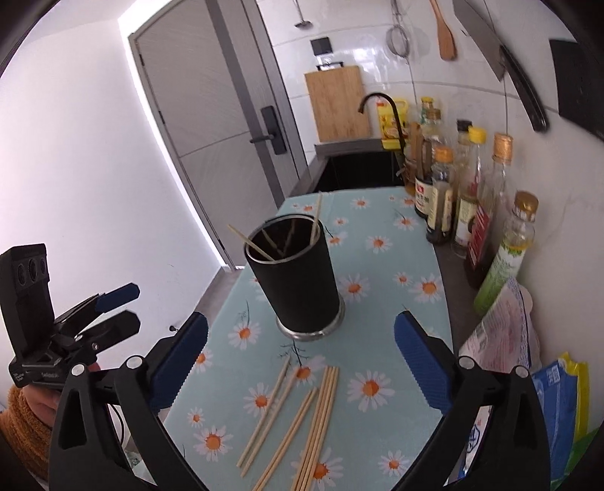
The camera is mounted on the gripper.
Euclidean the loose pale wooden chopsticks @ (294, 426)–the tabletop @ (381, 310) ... 22.6 centimetres
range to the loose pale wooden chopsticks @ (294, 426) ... 24.2 centimetres
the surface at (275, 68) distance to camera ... 86.6 centimetres
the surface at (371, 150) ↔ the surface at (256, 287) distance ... 84.7 centimetres
